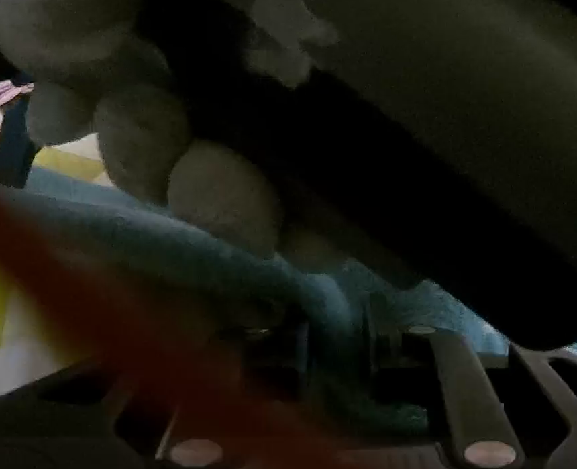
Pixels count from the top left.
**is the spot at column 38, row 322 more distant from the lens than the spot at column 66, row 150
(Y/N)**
N.

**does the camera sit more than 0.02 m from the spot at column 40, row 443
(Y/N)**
Y.

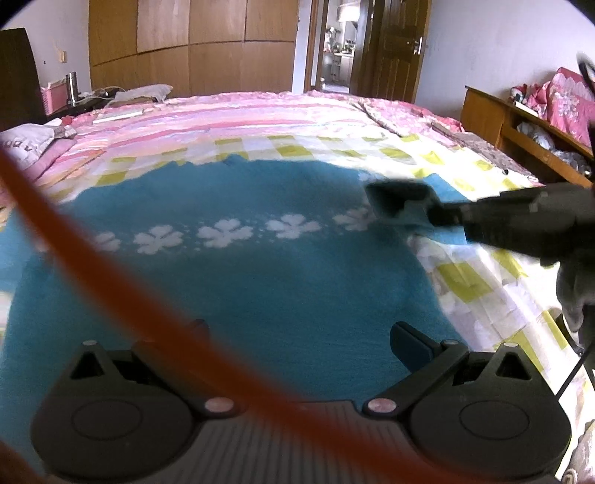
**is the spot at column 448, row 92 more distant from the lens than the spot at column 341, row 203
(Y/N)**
Y.

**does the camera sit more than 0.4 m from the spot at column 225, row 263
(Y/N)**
N.

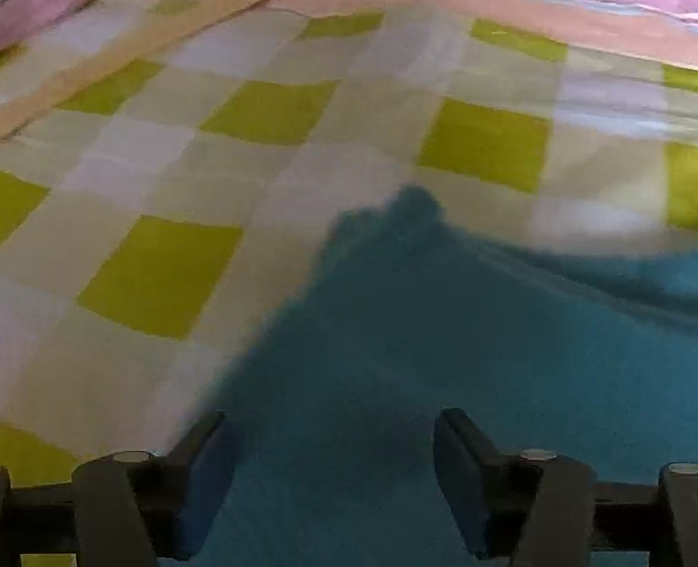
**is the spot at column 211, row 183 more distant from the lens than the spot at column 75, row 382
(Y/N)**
Y.

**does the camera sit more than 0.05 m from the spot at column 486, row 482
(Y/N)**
Y.

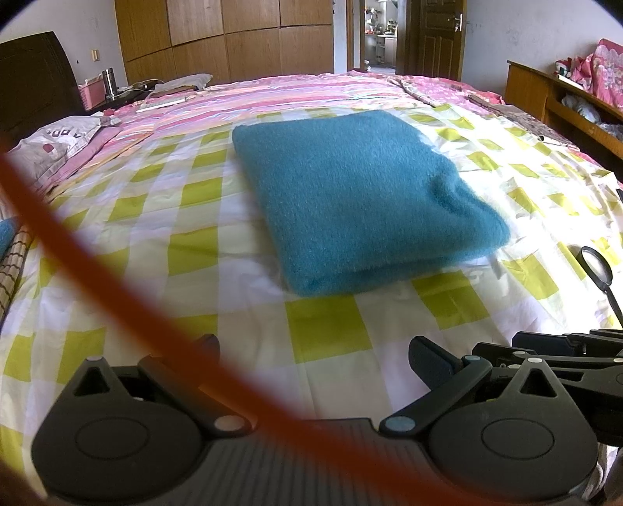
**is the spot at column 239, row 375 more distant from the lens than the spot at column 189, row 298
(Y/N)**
N.

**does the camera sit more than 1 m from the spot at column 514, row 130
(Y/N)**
N.

